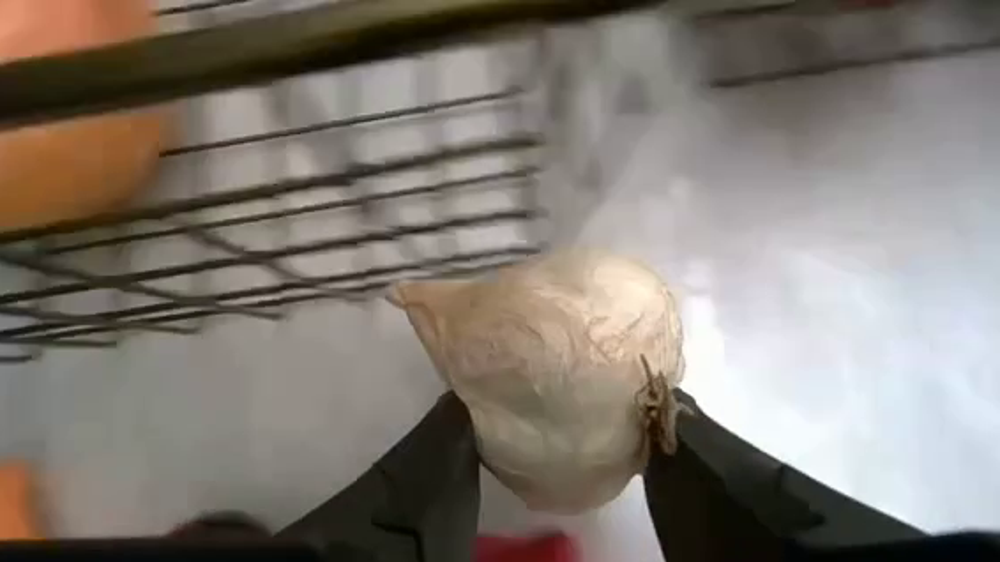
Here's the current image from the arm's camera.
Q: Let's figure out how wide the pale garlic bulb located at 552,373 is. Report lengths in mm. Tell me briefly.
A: Width-wise, the pale garlic bulb located at 552,373 comes in at 39 mm.
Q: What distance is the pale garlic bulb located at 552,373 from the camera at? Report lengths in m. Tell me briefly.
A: The pale garlic bulb located at 552,373 has a depth from the camera of 0.090 m.
